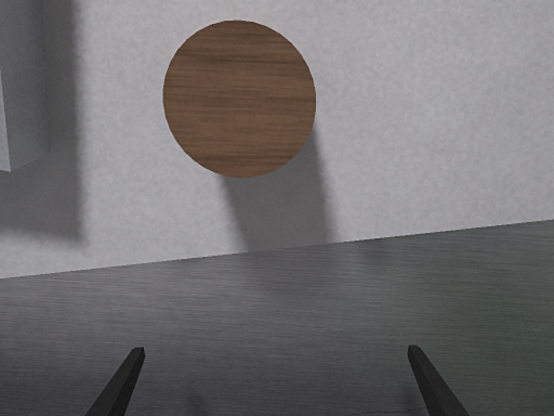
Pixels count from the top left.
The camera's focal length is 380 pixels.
Q1. If I wanted my jaws lined up with the surface at <83, 332>, how far would I slide sideways? Roughly is fine.
A1. left by 7 centimetres

Q2. For alignment with the surface at <312, 295>, what lateral step should the arm take? Roughly is fine.
A2. right by 1 centimetre

Q3. Which way and how far, on each of its three axes, should the hand travel to reach the cylinder? Roughly is fine.
A3. left by 1 centimetre, then up by 7 centimetres, then back by 1 centimetre

Q4. Compute the depth of the surface at <312, 295> in camera coordinates. Roughly is fine.
A4. approximately 12 centimetres

Q5. Forward gap along the gripper's axis between gripper tips and the surface at <356, 263>? Roughly is fine.
A5. approximately 2 centimetres

Q6. Lateral offset direction of the surface at <356, 263> relative to the TCP: left or right?
A6. right

